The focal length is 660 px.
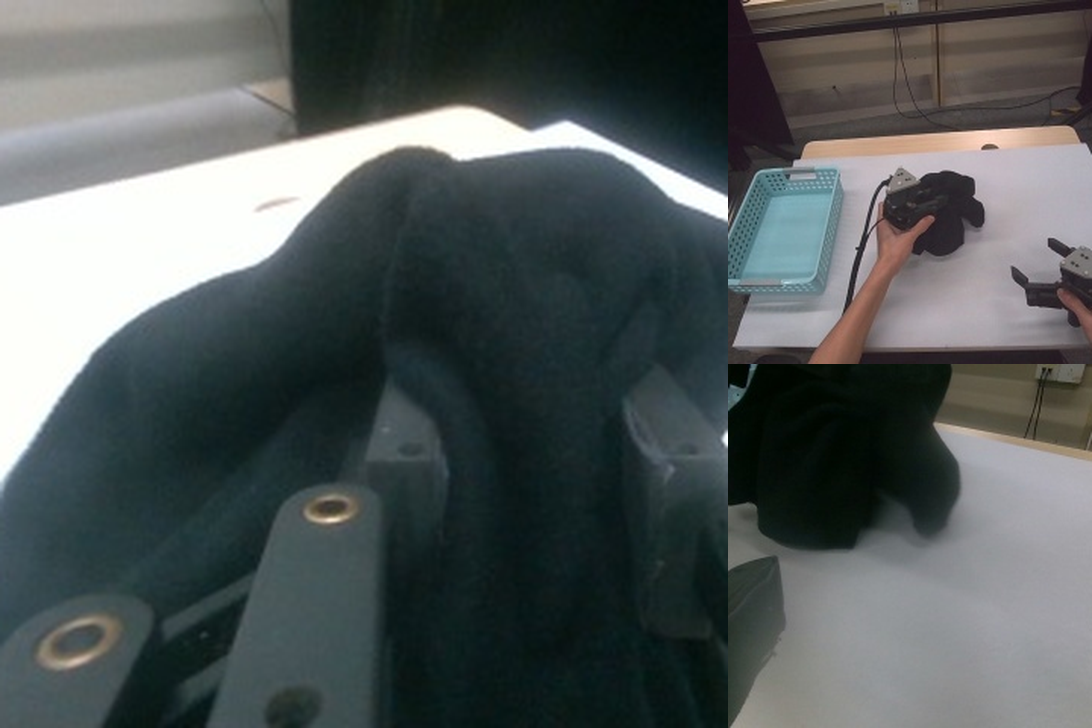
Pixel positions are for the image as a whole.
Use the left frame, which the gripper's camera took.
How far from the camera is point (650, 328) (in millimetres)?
90

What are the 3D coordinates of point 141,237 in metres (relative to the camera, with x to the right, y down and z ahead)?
(-0.117, -0.067, 0.372)

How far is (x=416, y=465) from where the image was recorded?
7.6cm

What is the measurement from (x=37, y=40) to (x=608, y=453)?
4.771 feet

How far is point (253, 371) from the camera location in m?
0.104

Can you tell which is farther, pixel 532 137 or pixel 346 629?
pixel 532 137

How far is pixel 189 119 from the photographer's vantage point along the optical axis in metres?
1.535

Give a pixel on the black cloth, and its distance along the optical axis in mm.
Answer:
(453,334), 87 mm

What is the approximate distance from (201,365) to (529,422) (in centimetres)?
5.4

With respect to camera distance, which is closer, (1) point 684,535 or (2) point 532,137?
(1) point 684,535

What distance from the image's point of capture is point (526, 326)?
8.4cm

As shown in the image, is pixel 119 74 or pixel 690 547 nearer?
pixel 690 547

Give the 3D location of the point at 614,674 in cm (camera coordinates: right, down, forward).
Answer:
(3.1, 3.8, 7.7)

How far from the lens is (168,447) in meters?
0.112

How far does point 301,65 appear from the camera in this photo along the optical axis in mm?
1355

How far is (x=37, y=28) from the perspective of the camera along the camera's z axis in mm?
1256

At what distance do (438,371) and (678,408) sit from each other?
3.2cm
